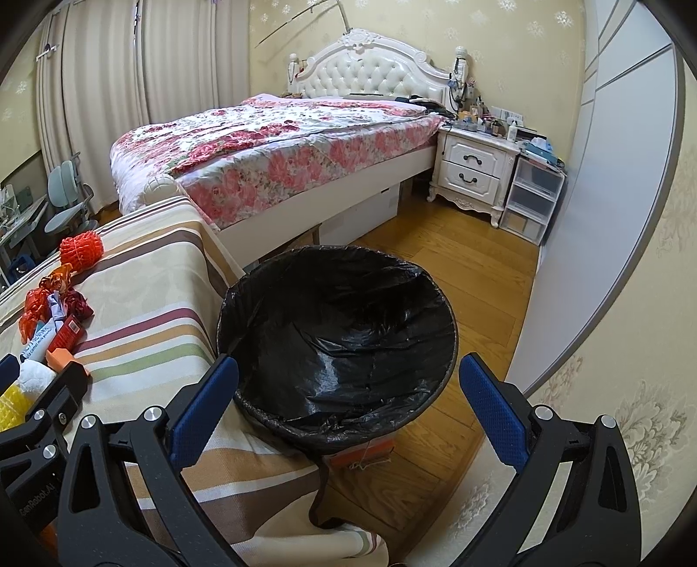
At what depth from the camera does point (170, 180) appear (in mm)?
483

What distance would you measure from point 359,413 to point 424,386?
71 mm

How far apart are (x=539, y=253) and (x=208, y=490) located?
1822 mm

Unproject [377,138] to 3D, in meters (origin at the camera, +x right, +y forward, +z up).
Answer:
(0.121, 1.064, 0.632)

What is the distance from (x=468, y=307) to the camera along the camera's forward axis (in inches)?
41.29

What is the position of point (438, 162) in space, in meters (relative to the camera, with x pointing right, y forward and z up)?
(0.586, 1.575, 0.779)

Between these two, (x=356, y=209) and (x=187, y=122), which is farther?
(x=187, y=122)

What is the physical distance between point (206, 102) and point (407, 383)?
10.592 feet

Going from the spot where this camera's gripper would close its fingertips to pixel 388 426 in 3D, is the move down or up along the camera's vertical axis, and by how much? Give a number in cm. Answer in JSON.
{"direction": "down", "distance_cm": 8.1}

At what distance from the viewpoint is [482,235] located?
148.3cm

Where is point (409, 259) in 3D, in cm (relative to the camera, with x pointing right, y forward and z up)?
(29.0, 128.5, 10.7)

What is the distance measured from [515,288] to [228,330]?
1282mm

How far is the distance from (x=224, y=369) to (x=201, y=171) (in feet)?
2.22

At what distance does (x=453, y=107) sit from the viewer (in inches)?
61.69

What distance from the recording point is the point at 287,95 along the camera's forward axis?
2.23 metres

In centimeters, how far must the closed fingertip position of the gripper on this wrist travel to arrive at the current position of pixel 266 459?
13.8

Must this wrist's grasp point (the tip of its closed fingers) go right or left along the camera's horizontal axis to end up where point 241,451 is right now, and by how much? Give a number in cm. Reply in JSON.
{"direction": "left", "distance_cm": 7.5}

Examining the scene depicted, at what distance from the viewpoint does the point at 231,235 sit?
29.49 inches

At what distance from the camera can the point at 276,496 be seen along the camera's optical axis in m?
0.15

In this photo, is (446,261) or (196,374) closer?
(196,374)

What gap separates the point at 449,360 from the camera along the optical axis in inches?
9.73

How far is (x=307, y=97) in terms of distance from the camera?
7.454 ft

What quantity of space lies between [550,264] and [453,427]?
2.545ft

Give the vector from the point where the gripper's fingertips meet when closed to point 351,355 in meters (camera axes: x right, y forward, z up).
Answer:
(0.002, 0.245, -0.068)

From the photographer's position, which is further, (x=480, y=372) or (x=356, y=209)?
(x=356, y=209)

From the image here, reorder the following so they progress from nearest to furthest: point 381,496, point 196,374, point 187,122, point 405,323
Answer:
point 196,374, point 405,323, point 381,496, point 187,122

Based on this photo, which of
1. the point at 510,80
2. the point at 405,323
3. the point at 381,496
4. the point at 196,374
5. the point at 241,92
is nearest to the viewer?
the point at 196,374
